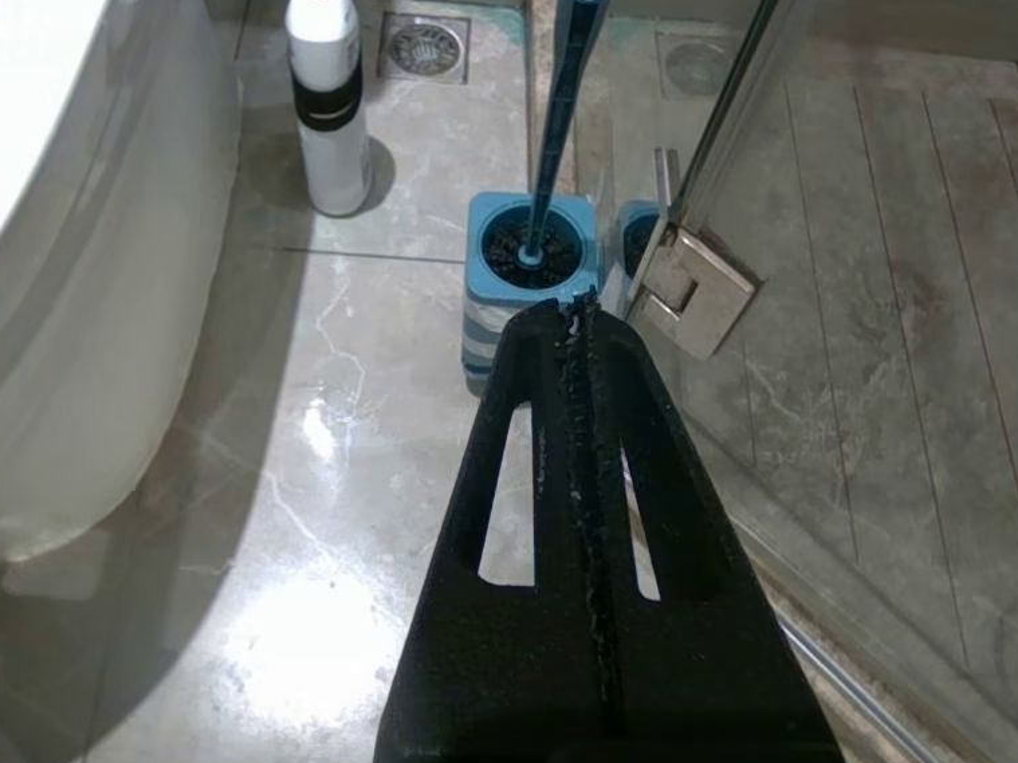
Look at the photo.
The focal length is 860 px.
Were the photo reflected across its horizontal midline, where would the cleaner end up, right or left? Answer in JSON.
=> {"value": "left"}
With the gripper at the image centre, which of its sides is less likely to bump the cleaner, left or right? Answer in JSON.
=> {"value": "right"}
If depth keying removed only the more distant of the square floor drain and the cleaner, would the cleaner stay in the picture? Answer in JSON.
=> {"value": "yes"}
Would the square floor drain need a longer hook than the cleaner to pull it in to the camera? Answer in JSON.
=> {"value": "yes"}
